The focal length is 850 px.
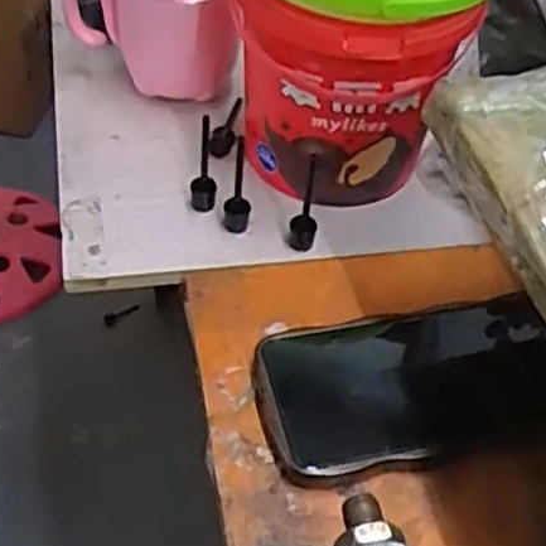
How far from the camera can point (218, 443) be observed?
38.7 centimetres

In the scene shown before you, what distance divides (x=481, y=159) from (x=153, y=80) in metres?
0.279

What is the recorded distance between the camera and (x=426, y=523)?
366 mm

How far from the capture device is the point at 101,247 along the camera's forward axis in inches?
18.21

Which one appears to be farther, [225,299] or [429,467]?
[225,299]

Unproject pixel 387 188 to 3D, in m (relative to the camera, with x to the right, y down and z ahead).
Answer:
(0.068, -0.050, 0.503)

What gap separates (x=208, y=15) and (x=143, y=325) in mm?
874

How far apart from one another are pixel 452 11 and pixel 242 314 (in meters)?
0.180

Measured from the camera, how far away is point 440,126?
1.162 ft

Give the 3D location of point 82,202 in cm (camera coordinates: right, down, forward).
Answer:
(-11.0, -4.1, 48.6)

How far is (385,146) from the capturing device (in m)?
0.474

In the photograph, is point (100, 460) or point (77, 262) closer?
point (77, 262)

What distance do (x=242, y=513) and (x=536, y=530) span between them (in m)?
0.126

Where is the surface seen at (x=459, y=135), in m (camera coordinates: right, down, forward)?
(0.076, -0.056, 0.347)

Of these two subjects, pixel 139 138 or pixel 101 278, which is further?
pixel 139 138

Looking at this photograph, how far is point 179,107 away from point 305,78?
0.139 metres

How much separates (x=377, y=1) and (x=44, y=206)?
3.642 ft

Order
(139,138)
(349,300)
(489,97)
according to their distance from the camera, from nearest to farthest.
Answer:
(489,97) < (349,300) < (139,138)

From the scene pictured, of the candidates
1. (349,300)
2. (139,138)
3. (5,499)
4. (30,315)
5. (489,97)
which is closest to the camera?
(489,97)

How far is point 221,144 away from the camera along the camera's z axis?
0.515m

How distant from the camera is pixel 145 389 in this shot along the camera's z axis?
1266mm

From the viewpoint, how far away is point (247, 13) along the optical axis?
44.2 cm

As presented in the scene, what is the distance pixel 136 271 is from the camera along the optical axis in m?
0.454
